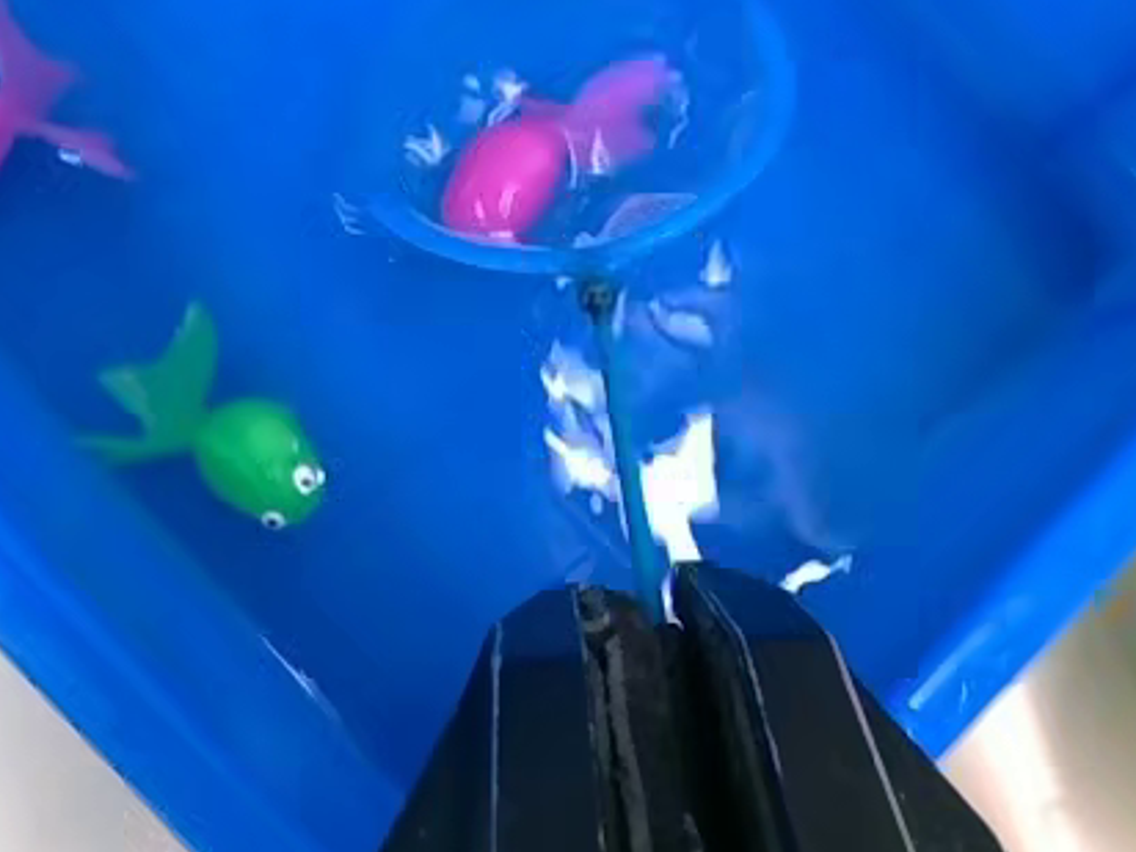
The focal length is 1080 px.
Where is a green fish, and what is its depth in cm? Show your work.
Position in the image: (249, 448)
Opposite edges: (136, 367), (270, 527)
Apparent span = √((270 - 136)² + (527 - 367)²) = 209 px
Actual span ≈ 3.2 cm
Distance = focal length × actual span / apparent span = 1080 × 3.2 / 209 = 16.5 cm
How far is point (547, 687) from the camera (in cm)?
7.1
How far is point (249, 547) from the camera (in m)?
0.161
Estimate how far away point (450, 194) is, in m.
0.167
